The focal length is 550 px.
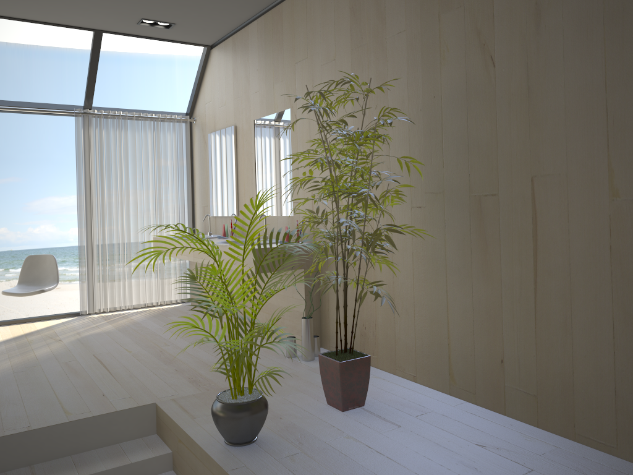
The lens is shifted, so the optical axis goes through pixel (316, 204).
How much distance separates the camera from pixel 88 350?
13.7 ft

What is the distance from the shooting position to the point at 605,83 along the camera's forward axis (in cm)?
224

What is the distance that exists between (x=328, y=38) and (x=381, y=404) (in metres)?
2.48

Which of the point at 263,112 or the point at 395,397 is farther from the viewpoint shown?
the point at 263,112

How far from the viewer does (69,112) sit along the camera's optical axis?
5.44 m

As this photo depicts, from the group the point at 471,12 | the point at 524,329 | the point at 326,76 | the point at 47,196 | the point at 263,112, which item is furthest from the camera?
the point at 47,196

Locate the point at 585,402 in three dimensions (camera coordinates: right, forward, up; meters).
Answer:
(1.15, 2.35, -0.85)

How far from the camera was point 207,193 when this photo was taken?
19.4ft

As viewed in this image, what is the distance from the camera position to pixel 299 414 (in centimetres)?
278

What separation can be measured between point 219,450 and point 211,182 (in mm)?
3666

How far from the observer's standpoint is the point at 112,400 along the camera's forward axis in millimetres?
3072

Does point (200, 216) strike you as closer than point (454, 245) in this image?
No

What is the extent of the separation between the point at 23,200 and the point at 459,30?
14293 millimetres

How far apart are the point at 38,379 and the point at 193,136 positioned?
11.0 feet

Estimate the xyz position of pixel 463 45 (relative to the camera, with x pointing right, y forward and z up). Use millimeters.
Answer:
(769, 2866, 833)

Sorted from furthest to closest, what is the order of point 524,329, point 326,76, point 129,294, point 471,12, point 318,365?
point 129,294 → point 326,76 → point 318,365 → point 471,12 → point 524,329

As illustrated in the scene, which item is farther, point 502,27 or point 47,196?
point 47,196

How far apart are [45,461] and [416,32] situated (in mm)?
3004

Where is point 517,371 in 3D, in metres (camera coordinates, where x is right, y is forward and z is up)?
(0.97, 2.63, -0.80)

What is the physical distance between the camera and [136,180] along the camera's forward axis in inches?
228

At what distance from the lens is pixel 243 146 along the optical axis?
16.8 ft

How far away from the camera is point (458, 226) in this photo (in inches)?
115

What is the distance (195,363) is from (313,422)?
1342 millimetres
